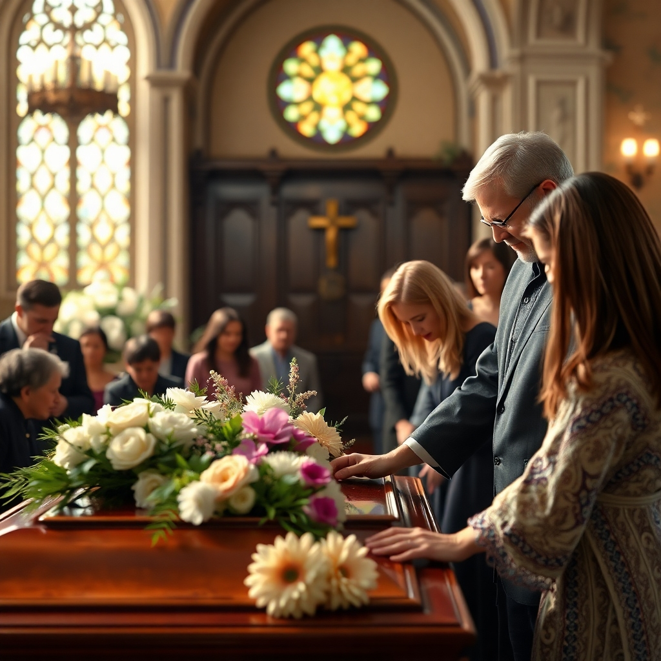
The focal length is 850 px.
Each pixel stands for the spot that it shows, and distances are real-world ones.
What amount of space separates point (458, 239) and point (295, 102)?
2419 millimetres

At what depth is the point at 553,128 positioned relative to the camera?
845 centimetres

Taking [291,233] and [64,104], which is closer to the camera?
[64,104]

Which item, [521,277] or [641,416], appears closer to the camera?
[641,416]

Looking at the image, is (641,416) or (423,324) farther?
(423,324)

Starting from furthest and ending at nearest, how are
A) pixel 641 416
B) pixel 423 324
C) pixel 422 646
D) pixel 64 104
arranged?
pixel 64 104, pixel 423 324, pixel 641 416, pixel 422 646

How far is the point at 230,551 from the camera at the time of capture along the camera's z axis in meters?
1.45

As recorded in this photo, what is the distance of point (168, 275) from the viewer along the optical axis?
884cm

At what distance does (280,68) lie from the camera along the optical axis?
9.68 m

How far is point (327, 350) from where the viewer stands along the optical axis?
9547mm

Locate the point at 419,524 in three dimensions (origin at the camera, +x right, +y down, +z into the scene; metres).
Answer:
(0.19, 0.40, 1.78)

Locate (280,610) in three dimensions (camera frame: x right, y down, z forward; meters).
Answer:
(-0.08, 0.42, 1.29)

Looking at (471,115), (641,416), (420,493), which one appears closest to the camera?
(641,416)

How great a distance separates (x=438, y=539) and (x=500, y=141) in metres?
1.07

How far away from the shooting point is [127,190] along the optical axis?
9.22 metres

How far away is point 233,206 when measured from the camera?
31.2ft

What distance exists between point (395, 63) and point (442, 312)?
7052 millimetres

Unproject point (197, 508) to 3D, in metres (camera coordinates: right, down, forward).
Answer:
(-0.23, 0.31, 1.47)

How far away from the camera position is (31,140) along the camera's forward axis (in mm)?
9289

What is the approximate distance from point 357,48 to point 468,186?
8.05 metres

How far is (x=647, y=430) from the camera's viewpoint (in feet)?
5.04

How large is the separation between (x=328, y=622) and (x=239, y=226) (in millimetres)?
8493

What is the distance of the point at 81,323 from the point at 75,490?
16.3ft
